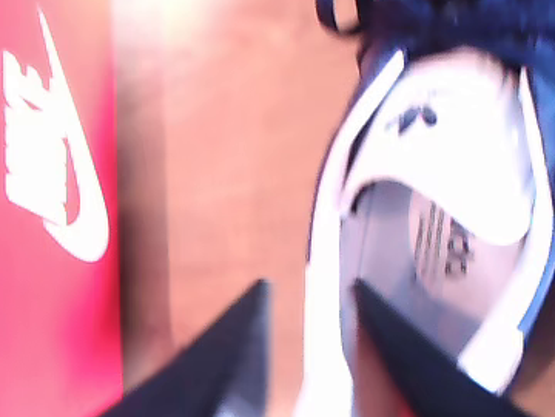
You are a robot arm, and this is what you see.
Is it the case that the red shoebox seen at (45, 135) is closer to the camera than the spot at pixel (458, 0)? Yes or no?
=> no
